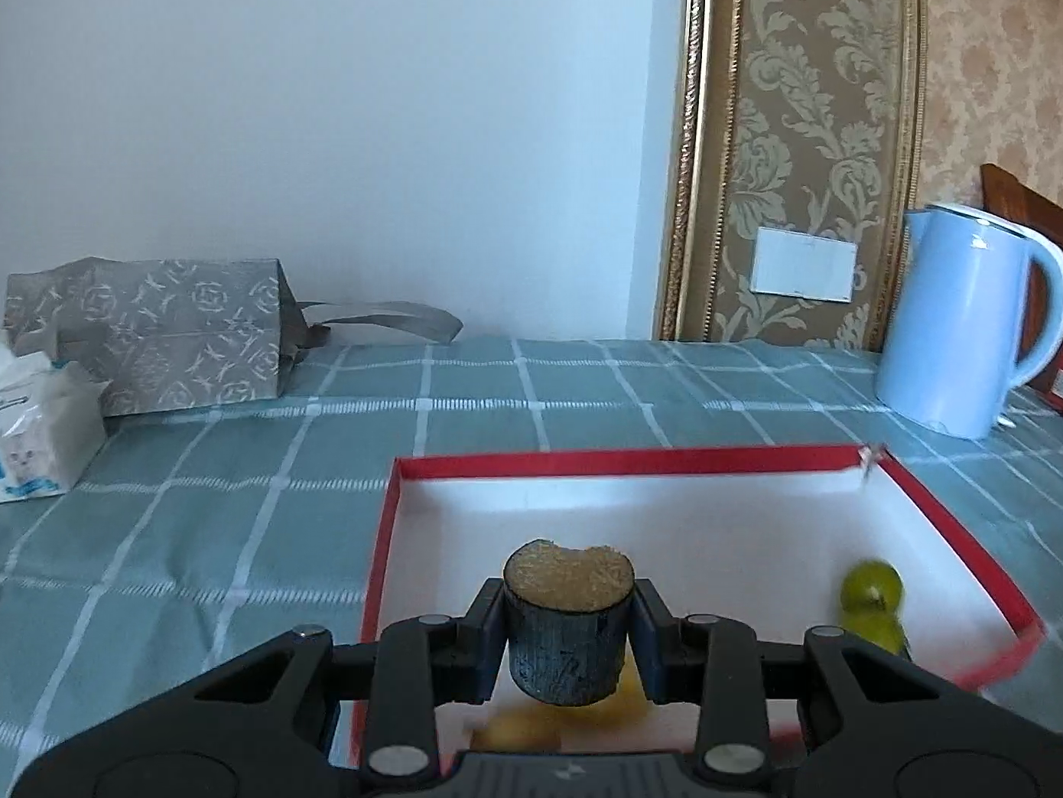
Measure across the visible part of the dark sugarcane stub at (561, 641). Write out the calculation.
Real span ≈ 4.1 cm
Opposite edges: (555, 704), (571, 549)
Span in the image = √((571 - 555)² + (704 - 549)²) = 156 px
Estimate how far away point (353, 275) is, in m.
0.679
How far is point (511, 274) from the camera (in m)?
0.729
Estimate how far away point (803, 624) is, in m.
0.256
